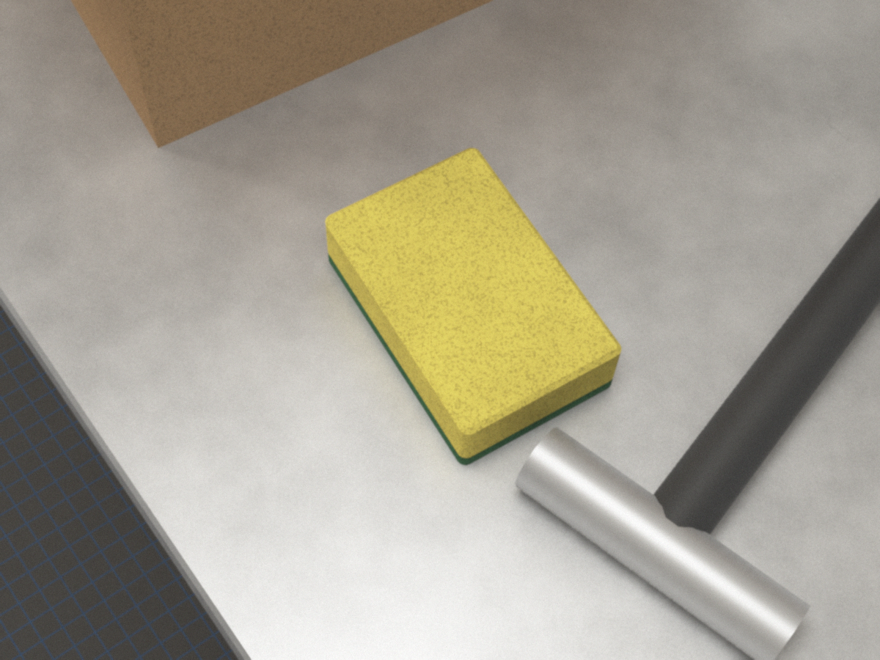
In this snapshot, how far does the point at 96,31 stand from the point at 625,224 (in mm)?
242

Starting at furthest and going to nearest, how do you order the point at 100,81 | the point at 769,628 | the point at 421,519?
1. the point at 100,81
2. the point at 421,519
3. the point at 769,628

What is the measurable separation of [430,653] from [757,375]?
16.0cm

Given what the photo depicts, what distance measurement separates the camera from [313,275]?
58.7cm

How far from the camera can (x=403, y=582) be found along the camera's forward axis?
52.8 centimetres

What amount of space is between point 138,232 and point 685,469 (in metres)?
0.241

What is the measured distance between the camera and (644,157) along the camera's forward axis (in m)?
0.618

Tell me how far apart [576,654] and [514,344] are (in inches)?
4.52

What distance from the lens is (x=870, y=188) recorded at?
61.4 cm

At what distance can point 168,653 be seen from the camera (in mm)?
1217

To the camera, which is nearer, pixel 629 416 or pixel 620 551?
pixel 620 551

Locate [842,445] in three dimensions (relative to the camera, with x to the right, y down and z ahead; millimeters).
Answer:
(155, 45, 558)

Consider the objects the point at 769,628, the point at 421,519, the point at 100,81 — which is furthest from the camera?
the point at 100,81

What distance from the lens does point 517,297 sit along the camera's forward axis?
0.548 meters

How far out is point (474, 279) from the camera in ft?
1.809

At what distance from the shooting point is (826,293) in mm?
561

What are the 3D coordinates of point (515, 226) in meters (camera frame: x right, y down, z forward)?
(0.030, -0.040, 0.563)

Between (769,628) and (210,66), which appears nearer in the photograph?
(769,628)

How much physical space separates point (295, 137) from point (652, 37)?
167 mm

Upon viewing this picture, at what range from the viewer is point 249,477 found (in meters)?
0.546

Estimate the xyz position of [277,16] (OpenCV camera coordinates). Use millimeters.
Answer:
(-66, -127, 586)

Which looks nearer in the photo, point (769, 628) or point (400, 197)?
point (769, 628)

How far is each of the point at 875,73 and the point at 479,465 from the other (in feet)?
0.853
